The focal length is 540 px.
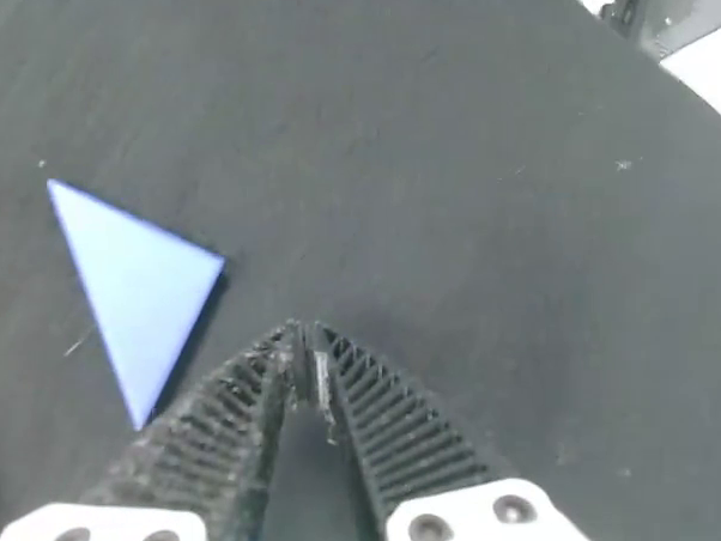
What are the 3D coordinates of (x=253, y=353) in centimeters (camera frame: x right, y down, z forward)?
(-2.3, 1.8, 11.5)

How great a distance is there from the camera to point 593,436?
0.648 ft

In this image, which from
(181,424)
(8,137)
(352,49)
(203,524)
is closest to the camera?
(203,524)

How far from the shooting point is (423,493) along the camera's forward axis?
0.084 metres

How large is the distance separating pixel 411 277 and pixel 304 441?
6.3 centimetres

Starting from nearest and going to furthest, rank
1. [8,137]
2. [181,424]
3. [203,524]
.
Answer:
[203,524]
[181,424]
[8,137]

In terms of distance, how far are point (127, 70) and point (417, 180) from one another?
0.322 ft

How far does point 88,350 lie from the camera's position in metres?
0.149

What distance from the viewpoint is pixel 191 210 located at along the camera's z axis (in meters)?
0.162

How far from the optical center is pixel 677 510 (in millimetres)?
205

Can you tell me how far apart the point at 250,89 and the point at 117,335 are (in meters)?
0.087

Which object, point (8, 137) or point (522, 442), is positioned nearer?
point (8, 137)

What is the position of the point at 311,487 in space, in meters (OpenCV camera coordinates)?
(-0.015, 0.065, 0.164)

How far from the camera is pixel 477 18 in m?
0.205

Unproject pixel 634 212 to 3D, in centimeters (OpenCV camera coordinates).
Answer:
(10.8, -2.3, 21.8)

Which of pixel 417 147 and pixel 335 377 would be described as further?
pixel 417 147

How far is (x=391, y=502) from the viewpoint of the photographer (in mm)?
82

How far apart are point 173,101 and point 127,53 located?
19 mm

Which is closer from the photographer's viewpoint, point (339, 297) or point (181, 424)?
point (181, 424)

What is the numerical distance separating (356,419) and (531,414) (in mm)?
113

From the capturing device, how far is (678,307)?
21.9 centimetres

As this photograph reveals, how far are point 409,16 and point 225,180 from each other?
9.0 centimetres

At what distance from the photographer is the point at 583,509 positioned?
19.2cm
